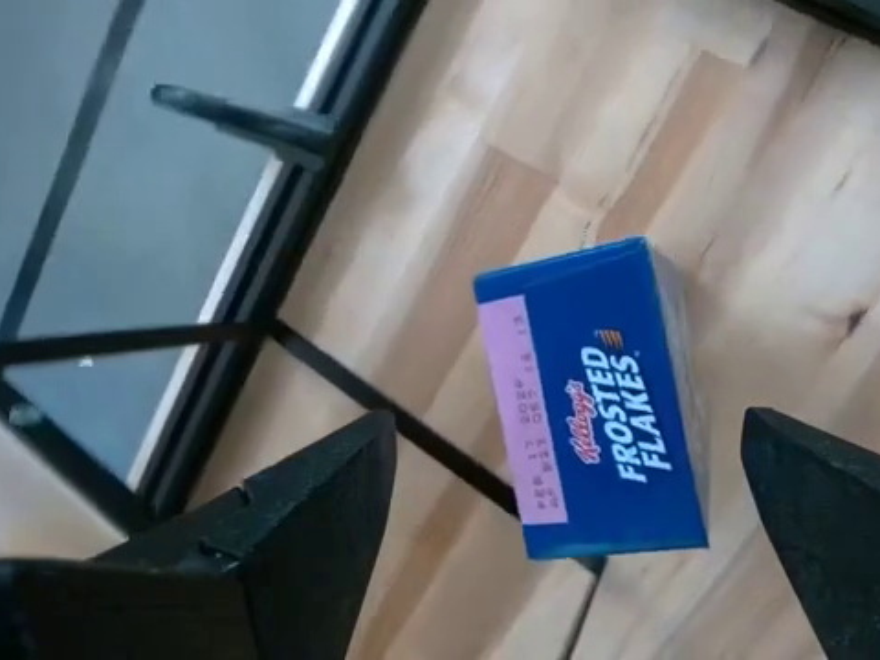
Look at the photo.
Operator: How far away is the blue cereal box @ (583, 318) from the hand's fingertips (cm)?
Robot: 3.6 cm
